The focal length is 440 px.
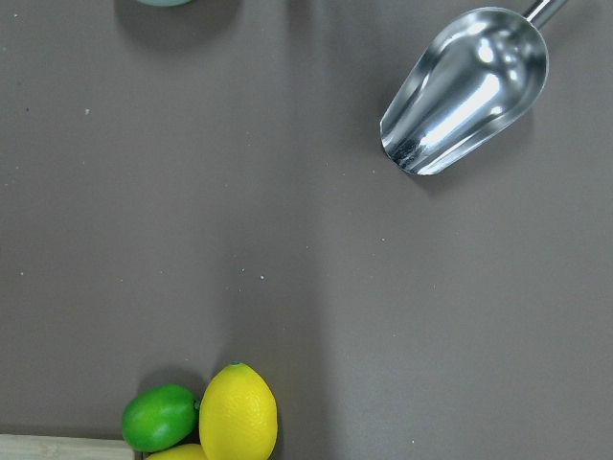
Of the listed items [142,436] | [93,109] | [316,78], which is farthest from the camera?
[93,109]

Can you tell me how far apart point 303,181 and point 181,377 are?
0.221 metres

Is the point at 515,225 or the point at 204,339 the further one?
the point at 204,339

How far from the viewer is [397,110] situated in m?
0.391

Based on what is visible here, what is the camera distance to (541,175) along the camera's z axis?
392 mm

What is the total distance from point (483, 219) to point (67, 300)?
1.345ft

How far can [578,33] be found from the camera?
393 mm

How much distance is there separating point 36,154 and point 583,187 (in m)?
0.529

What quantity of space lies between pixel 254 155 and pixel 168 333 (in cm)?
19.1

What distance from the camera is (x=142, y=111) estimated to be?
0.445 m

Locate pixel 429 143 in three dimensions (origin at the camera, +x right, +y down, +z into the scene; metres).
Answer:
(0.106, -0.074, 0.387)

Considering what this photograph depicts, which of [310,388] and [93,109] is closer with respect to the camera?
[310,388]

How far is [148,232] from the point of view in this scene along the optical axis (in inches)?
17.23

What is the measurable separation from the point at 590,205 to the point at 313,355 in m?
0.279

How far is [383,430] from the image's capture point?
40.0 cm

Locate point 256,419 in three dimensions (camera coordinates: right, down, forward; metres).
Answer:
(-0.043, 0.158, 0.367)

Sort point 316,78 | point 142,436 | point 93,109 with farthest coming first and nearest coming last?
point 93,109 → point 316,78 → point 142,436

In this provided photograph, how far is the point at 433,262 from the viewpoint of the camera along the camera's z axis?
0.401 metres

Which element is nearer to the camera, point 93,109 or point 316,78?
point 316,78

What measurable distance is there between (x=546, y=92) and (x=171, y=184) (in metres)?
0.358

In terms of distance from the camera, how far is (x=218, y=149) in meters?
0.432

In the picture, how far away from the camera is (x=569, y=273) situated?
386mm

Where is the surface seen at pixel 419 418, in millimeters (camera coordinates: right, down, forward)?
(100, 170, 396)
